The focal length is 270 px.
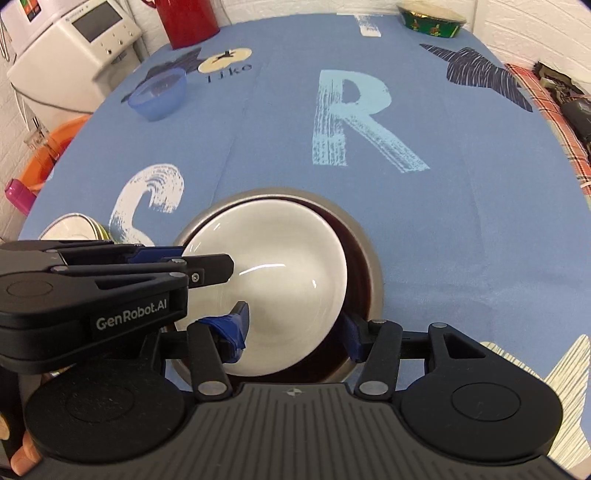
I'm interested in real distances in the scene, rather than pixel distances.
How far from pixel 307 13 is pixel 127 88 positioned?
48.0 centimetres

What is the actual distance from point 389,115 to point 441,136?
0.213 ft

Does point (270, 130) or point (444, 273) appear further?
point (270, 130)

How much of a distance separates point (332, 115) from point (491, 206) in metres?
0.198

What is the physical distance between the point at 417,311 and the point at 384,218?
81mm

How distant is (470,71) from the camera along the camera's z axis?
325 millimetres

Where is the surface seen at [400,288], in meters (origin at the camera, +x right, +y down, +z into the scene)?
(0.077, 0.035, 0.191)

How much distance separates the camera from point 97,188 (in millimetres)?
305

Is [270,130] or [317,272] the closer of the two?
[317,272]

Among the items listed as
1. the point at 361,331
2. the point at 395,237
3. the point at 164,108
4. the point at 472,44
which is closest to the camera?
the point at 361,331

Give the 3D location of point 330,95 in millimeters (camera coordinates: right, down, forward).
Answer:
(43, -183, 312)

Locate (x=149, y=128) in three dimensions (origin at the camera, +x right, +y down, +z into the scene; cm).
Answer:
(-21.8, -16.8, 34.6)

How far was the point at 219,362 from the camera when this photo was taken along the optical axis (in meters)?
0.068

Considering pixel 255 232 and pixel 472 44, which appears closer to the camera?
pixel 255 232

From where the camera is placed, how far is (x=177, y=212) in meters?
0.257

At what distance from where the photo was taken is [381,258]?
0.205 m

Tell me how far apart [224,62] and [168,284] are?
478 mm

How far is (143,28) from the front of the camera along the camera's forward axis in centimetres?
55.4

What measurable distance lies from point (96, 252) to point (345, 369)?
150 mm

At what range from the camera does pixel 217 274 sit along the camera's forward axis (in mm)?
138

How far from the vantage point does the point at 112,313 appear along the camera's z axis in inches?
2.70

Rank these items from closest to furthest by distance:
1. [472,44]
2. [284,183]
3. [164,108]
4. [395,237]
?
[395,237]
[284,183]
[164,108]
[472,44]

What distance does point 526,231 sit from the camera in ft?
0.629
